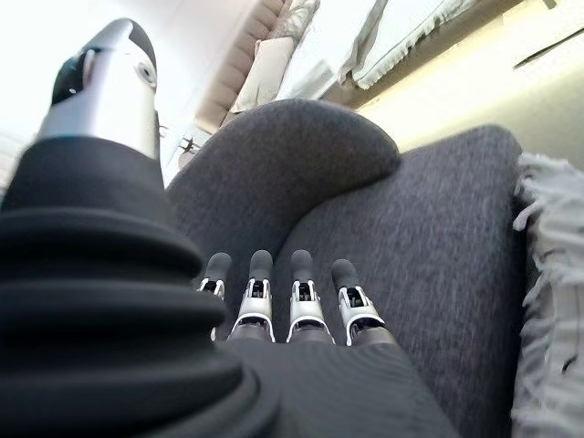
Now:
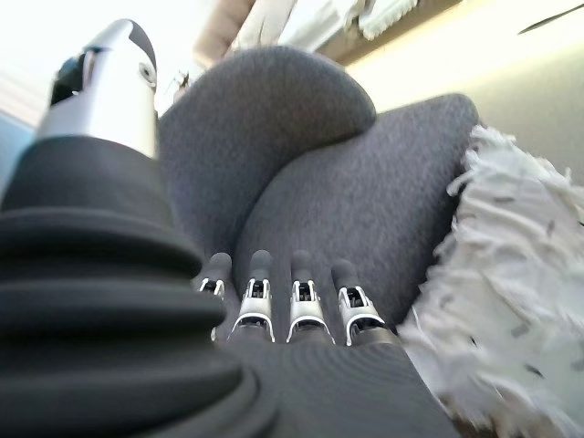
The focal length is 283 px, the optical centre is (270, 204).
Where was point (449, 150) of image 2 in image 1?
[502, 183]
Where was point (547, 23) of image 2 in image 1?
[540, 55]
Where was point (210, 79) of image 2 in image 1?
[222, 138]
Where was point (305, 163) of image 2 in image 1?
[328, 212]
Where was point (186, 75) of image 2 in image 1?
[190, 139]
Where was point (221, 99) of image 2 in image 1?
[234, 156]
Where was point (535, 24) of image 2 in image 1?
[528, 57]
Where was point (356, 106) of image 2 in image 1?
[379, 148]
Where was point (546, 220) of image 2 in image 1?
out of view
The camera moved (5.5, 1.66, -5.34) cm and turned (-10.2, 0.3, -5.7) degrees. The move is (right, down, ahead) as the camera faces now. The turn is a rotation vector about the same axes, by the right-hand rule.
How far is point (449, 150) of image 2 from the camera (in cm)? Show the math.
In image 1: (502, 183)
Lens distortion: too large to triangulate
Depth ≈ 47.4 cm
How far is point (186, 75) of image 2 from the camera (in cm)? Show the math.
In image 1: (190, 139)
Lens distortion: small
Without the rotation = (190, 139) rotated by (10.2, -0.3, 5.7) degrees = (193, 75)
Shift in x = 193 - 186 = 7 px, too small to triangulate
Depth ≈ 195.3 cm
